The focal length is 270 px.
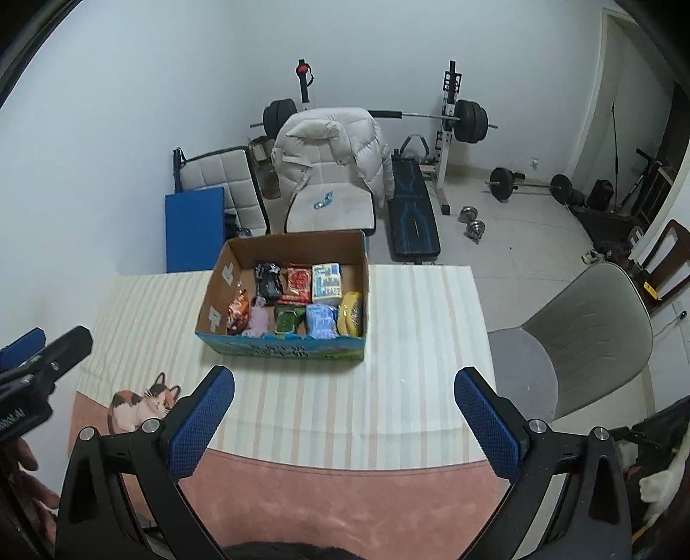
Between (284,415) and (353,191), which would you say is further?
(353,191)

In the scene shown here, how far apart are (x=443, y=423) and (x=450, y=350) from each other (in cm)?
15.5

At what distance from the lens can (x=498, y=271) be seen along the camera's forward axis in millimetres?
1483

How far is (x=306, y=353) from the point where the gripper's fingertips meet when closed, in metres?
0.39

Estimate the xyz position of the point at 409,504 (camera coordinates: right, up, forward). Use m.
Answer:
(0.119, -0.383, 0.358)

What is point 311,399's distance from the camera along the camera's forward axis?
48.8cm

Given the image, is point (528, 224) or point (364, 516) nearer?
point (364, 516)

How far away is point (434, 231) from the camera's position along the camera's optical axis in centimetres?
152.3

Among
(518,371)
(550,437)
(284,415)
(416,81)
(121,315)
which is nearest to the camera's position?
(550,437)

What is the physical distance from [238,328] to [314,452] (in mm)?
300

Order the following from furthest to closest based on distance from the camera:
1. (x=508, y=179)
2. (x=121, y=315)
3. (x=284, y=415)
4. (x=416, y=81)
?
(x=508, y=179) → (x=416, y=81) → (x=121, y=315) → (x=284, y=415)

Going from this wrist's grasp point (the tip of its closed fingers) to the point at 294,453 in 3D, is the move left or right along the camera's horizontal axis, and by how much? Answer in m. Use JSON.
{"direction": "left", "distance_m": 0.091}

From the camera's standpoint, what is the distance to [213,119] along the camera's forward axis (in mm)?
1182

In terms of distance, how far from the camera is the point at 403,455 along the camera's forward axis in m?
0.41

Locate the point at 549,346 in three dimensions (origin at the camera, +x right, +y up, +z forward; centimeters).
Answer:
(74.4, -19.6, 73.4)

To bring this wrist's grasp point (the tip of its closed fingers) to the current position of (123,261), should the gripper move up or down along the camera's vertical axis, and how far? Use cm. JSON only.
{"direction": "up", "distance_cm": 15.5}

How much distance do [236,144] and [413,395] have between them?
1.83m

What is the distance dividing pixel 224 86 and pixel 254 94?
42.6 cm

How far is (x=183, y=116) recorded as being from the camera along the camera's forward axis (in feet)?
3.06

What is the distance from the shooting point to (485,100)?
1.46m

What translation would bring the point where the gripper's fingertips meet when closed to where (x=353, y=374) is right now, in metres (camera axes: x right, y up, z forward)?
(0.020, -0.127, 0.382)

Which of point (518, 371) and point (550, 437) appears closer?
point (550, 437)

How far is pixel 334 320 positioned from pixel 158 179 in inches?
40.39

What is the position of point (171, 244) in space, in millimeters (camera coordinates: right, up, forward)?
(-768, 218, 1001)

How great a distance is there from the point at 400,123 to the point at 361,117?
84.6 cm

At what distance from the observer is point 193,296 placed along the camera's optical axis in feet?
2.15

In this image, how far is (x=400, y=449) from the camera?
0.42 meters
